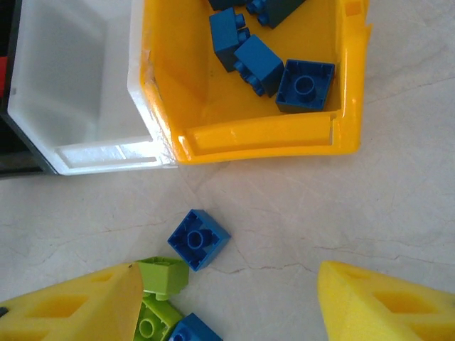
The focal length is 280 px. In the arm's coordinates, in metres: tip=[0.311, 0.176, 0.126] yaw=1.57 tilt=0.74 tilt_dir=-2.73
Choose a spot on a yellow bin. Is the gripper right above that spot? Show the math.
Yellow bin: at (210, 115)
Going straight down, the gripper lands at: (283, 251)
Offset right in the picture ≈ -0.052 m
Offset up in the picture ≈ 0.107 m
Picture right, in the arm's axes = (cos(yaw), sin(yaw)) = (cos(1.57), sin(1.57)) = (0.001, 1.000)
Picture up, in the arm's axes = (-sin(yaw), cos(yaw)) = (-1.000, 0.001)
Move = offset right × picture right + offset up × picture up = -0.052 × (0.001, 1.000) + 0.107 × (-1.000, 0.001) = (-0.107, -0.052) m
Goal = tip + move = (0.311, 0.176) + (-0.107, -0.052) = (0.204, 0.124) m
Distance to move = √((-0.107)² + (-0.052)²) = 0.119 m
Lined up (within 0.02 m)? 0.119 ≥ 0.02, so no
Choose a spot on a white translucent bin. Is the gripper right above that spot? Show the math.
White translucent bin: at (72, 104)
Going straight down, the gripper lands at: (283, 251)
Offset right in the picture ≈ -0.176 m
Offset up in the picture ≈ 0.127 m
Picture right, in the arm's axes = (cos(yaw), sin(yaw)) = (cos(1.57), sin(1.57)) = (0.001, 1.000)
Picture up, in the arm's axes = (-sin(yaw), cos(yaw)) = (-1.000, 0.001)
Move = offset right × picture right + offset up × picture up = -0.176 × (0.001, 1.000) + 0.127 × (-1.000, 0.001) = (-0.127, -0.176) m
Goal = tip + move = (0.311, 0.176) + (-0.127, -0.176) = (0.184, 0.000) m
Distance to move = √((-0.127)² + (-0.176)²) = 0.217 m
Lined up (within 0.02 m)? 0.217 ≥ 0.02, so no
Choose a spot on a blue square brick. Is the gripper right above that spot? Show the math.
Blue square brick: at (259, 67)
Going straight down, the gripper lands at: (283, 251)
Offset right in the picture ≈ -0.003 m
Offset up in the picture ≈ 0.122 m
Picture right, in the arm's axes = (cos(yaw), sin(yaw)) = (cos(1.57), sin(1.57)) = (0.001, 1.000)
Picture up, in the arm's axes = (-sin(yaw), cos(yaw)) = (-1.000, 0.001)
Move = offset right × picture right + offset up × picture up = -0.003 × (0.001, 1.000) + 0.122 × (-1.000, 0.001) = (-0.122, -0.003) m
Goal = tip + move = (0.311, 0.176) + (-0.122, -0.003) = (0.189, 0.173) m
Distance to move = √((-0.122)² + (-0.003)²) = 0.122 m
Lined up (within 0.02 m)? 0.122 ≥ 0.02, so no
